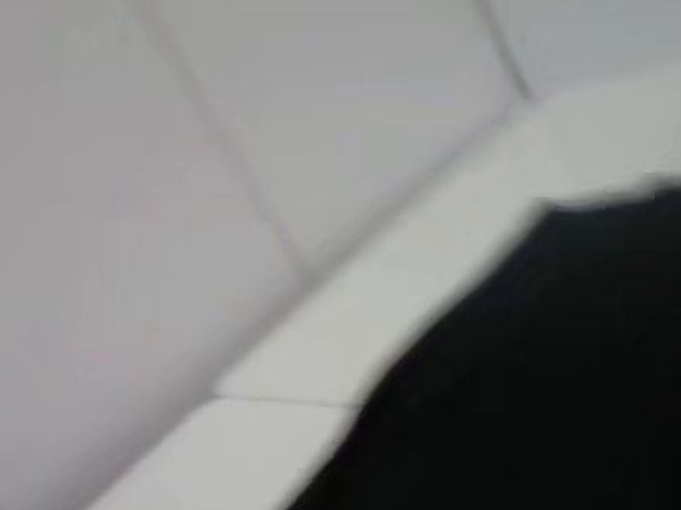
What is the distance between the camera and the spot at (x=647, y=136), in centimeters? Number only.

89.7

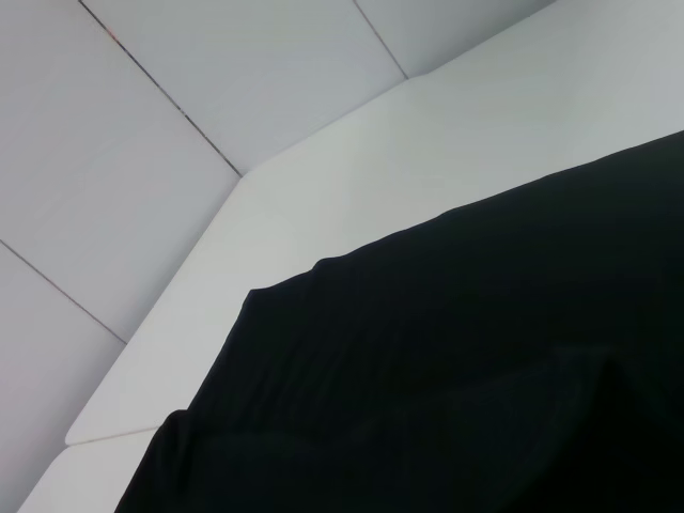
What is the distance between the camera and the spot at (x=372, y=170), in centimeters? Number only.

80.9

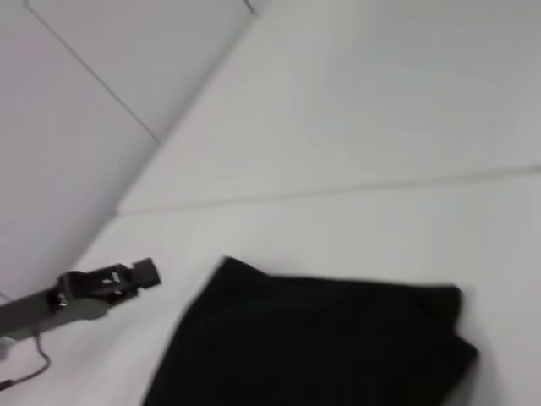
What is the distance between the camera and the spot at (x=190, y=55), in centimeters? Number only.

105.4

